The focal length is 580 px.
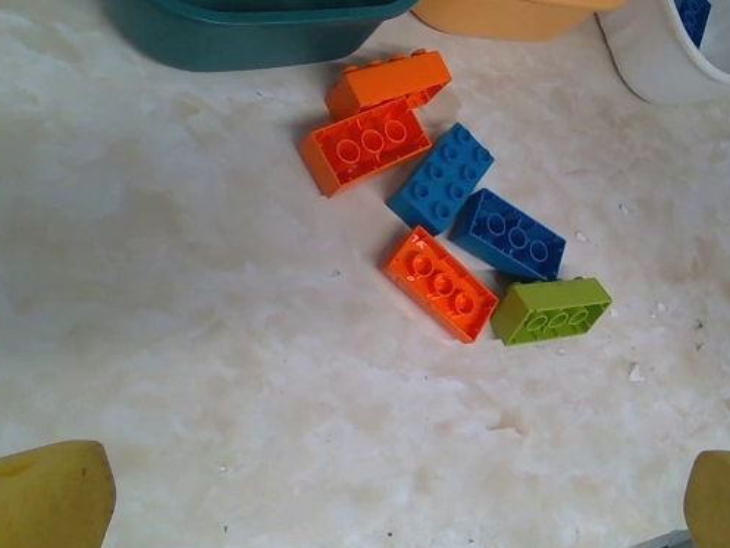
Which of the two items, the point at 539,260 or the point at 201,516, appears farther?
the point at 539,260

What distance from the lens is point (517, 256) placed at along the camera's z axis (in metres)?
0.34

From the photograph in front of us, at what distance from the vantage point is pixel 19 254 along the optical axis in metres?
0.25

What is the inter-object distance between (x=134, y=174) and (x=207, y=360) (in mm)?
93

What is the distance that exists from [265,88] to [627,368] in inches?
11.16

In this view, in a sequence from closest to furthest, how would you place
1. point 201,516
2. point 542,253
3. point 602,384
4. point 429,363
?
point 201,516 < point 429,363 < point 542,253 < point 602,384

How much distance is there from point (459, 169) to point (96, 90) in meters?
0.19

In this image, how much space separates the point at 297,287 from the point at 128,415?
9.5 cm

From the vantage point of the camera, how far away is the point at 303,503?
271 millimetres

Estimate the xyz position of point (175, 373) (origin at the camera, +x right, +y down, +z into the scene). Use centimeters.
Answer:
(-8.4, 4.4, 26.1)

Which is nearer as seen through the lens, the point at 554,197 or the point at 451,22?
the point at 451,22

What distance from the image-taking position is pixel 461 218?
0.33 metres

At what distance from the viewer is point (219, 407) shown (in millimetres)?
265

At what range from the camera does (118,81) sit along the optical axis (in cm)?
27.8

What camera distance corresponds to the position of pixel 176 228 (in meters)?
0.27

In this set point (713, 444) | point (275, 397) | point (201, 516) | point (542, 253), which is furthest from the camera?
point (713, 444)

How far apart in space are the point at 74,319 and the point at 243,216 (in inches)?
3.45

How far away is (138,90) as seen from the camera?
0.921 feet

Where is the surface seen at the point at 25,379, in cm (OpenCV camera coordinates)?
(-13.6, 4.2, 23.8)

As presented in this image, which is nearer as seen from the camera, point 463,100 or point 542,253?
point 542,253

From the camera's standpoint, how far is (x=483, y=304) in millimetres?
324

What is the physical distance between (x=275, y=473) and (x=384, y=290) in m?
0.11

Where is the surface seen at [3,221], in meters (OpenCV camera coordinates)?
(-0.150, -0.022, 0.247)
